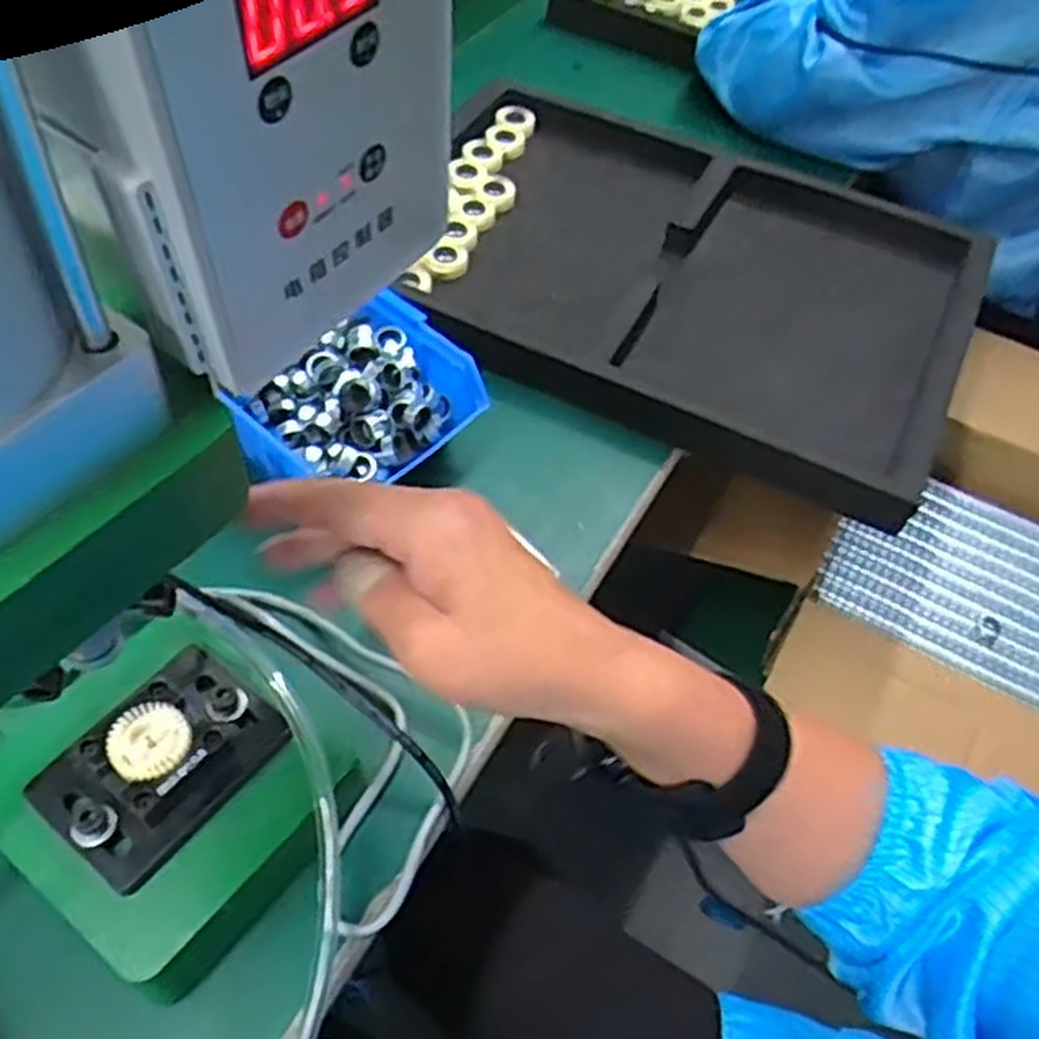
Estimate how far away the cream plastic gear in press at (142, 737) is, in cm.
38.3
